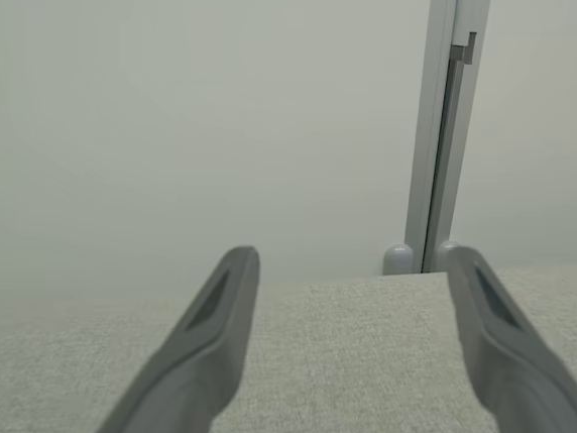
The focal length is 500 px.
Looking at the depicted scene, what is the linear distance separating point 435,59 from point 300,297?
352 mm

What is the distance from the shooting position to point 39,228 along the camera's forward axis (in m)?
0.597

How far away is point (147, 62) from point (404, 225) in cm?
34.4

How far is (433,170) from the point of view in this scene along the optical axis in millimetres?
595

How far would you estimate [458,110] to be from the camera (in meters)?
0.565

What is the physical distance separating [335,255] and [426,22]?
0.295 m

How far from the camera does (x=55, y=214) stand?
59.0 centimetres

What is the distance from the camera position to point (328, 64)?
0.534m

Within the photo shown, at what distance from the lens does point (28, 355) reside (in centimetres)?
27.0

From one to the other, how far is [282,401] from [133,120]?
408mm

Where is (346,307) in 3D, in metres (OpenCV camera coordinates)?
(0.035, 0.055, 0.300)

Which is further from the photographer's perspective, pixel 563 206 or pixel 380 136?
pixel 563 206

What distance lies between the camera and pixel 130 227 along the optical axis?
0.601 metres

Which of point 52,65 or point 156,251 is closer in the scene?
point 52,65

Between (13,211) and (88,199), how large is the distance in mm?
80

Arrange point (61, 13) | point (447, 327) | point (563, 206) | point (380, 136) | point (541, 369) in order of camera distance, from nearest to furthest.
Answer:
1. point (541, 369)
2. point (447, 327)
3. point (61, 13)
4. point (380, 136)
5. point (563, 206)

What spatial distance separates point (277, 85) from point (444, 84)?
190mm

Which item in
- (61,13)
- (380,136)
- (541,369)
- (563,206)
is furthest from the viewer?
(563,206)

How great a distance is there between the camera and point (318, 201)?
1.964 ft

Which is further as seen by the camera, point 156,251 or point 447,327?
point 156,251

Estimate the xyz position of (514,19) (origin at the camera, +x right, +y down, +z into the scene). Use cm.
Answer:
(25.0, -22.0, 52.1)

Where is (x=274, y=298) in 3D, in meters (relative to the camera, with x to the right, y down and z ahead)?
(-0.008, 0.051, 0.317)

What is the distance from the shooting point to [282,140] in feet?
1.856
